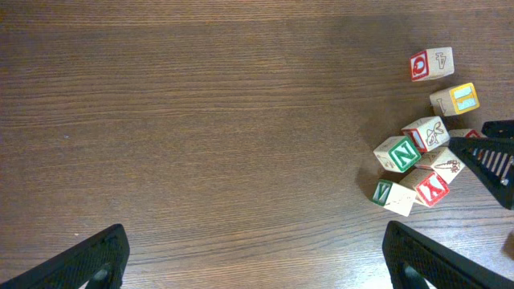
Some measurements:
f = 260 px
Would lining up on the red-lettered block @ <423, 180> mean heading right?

yes

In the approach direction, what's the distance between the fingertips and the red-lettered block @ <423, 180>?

17.0 cm

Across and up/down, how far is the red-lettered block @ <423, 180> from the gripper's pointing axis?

right by 18.4 cm, then down by 9.0 cm

